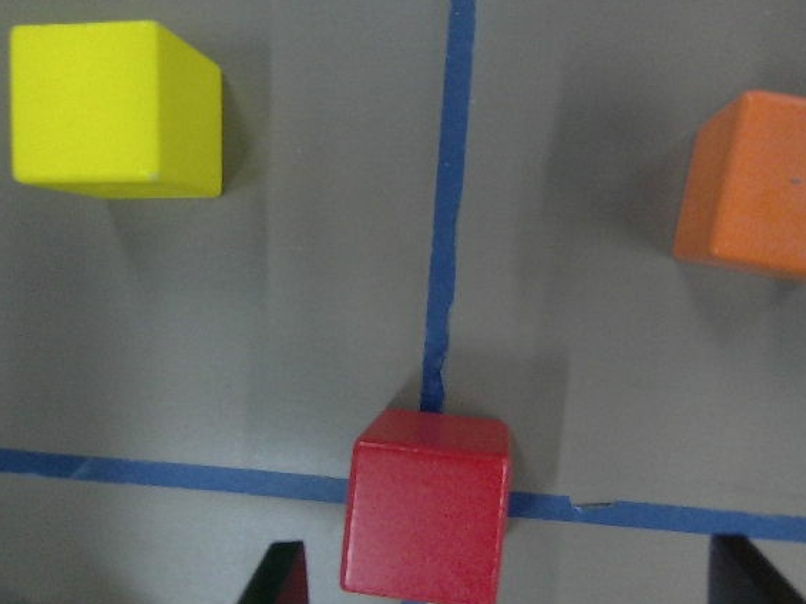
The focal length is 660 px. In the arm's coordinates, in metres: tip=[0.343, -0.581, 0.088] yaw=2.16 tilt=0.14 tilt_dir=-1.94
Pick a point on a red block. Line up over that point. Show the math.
Red block: pixel (426, 524)
Going straight down, the gripper lands at: (505, 502)
Offset right in the image ~ -0.024 m
Offset up in the image ~ -0.007 m
Image right, in the arm's axes = (cos(yaw), sin(yaw)) = (cos(2.16), sin(2.16)) = (-0.556, 0.831)
Image up, in the arm's axes = (-sin(yaw), cos(yaw)) = (-0.831, -0.556)
Move = offset right * image right + offset up * image up = -0.024 * (-0.556, 0.831) + (-0.007) * (-0.831, -0.556) = (0.019, -0.016) m
New position = tip + move = (0.343, -0.581) + (0.019, -0.016) = (0.362, -0.597) m
Distance to move = sqrt(0.019**2 + (-0.016)**2) = 0.025 m
Already lined up (within 0.02 m)? 0.025 >= 0.02, so no
